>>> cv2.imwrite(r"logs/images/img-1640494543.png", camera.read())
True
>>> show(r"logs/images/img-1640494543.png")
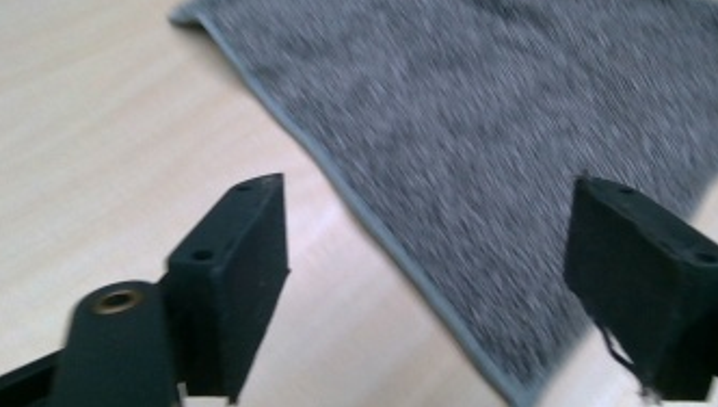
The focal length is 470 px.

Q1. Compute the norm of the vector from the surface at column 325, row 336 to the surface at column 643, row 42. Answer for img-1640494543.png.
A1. 240 millimetres

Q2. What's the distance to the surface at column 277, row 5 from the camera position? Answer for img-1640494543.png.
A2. 286 millimetres

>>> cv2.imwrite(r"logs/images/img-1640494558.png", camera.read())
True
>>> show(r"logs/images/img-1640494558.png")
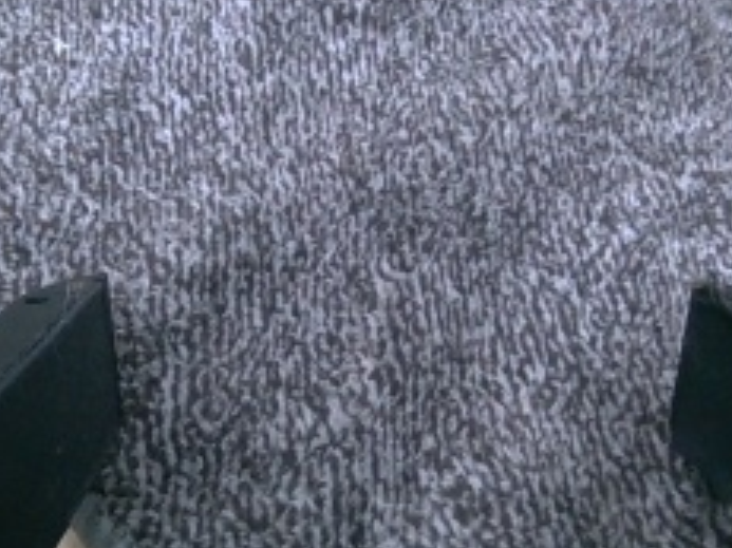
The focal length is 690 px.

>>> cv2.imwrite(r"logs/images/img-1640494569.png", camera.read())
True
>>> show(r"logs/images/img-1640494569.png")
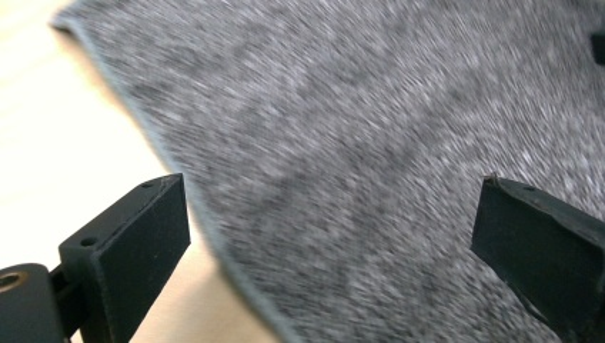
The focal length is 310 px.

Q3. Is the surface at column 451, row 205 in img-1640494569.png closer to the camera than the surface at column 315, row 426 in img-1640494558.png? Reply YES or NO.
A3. NO

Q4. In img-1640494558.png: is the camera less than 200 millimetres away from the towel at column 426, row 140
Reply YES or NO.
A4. YES

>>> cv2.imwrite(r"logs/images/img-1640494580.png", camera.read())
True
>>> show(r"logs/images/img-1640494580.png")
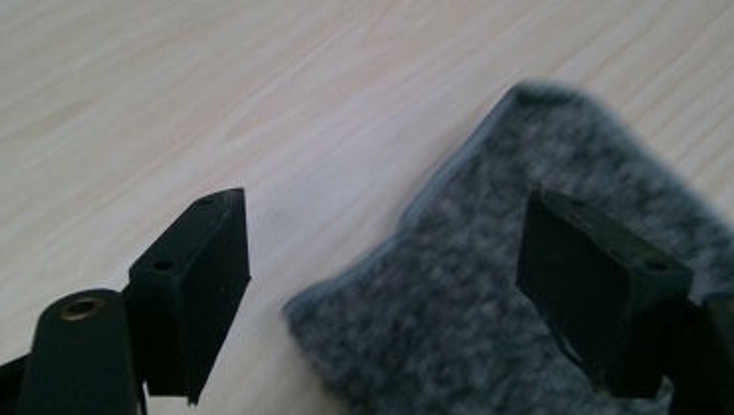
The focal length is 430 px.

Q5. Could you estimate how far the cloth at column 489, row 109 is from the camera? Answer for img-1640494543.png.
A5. 231 millimetres

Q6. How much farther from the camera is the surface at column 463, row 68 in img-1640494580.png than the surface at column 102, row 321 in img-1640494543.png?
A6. 122 millimetres

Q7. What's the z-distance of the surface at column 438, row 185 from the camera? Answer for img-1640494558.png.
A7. 106 millimetres

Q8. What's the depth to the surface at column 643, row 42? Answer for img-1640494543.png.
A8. 256 millimetres

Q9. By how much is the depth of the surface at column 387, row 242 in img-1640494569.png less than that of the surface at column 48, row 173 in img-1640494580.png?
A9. 65 millimetres

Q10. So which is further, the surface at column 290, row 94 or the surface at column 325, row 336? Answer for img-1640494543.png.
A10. The surface at column 290, row 94

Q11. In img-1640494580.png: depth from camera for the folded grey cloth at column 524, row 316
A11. 144 millimetres

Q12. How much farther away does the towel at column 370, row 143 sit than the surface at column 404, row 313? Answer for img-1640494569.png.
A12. 31 millimetres

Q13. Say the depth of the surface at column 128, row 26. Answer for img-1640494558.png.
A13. 114 millimetres

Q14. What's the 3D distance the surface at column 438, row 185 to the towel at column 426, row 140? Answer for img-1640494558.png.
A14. 8 millimetres

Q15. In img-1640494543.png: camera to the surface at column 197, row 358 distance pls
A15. 74 millimetres

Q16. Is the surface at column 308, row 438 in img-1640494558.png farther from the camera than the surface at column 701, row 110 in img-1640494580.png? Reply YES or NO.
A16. NO

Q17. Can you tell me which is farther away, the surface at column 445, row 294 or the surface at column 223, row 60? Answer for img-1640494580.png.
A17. The surface at column 223, row 60

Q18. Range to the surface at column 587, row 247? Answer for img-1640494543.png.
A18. 90 millimetres

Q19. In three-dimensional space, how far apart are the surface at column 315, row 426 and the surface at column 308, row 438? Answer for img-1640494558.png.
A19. 2 millimetres

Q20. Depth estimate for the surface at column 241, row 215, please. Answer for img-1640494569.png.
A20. 119 millimetres

